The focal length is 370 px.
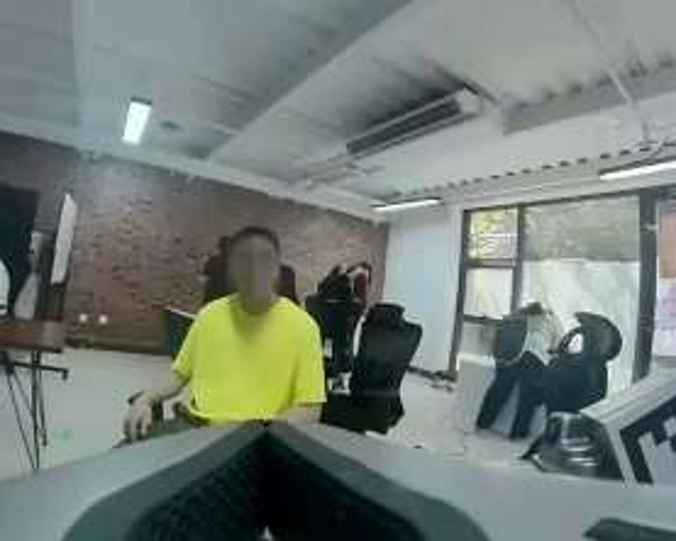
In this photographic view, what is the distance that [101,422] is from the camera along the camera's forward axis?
223.9 centimetres

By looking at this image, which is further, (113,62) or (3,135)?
(3,135)

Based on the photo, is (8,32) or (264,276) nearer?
(264,276)

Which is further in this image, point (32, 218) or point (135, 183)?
point (135, 183)

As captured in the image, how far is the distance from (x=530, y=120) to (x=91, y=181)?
497.0cm

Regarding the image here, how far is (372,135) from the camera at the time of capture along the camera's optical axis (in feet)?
11.69

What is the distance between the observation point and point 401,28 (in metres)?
2.27

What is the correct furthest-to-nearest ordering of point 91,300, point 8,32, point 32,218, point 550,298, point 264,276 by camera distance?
1. point 550,298
2. point 91,300
3. point 32,218
4. point 8,32
5. point 264,276

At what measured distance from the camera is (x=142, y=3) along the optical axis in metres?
1.95

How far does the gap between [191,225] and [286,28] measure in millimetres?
3183

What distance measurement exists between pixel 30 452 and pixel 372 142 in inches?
146.75

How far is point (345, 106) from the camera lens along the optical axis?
11.301 ft

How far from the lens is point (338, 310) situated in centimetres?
342.0

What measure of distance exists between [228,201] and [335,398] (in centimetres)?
360.2

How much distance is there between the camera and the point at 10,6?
172.0 cm

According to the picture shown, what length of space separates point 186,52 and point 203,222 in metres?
2.65

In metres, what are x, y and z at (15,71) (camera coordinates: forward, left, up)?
(2.536, 3.204, 2.003)

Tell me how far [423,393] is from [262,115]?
13.013ft

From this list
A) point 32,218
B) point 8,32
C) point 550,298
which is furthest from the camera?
point 550,298

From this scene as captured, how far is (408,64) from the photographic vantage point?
2696mm

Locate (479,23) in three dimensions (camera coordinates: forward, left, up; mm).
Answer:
(2133, -1002, 1611)

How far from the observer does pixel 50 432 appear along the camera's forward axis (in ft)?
6.06

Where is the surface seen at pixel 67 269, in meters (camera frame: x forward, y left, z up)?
(3.764, 3.277, -0.043)
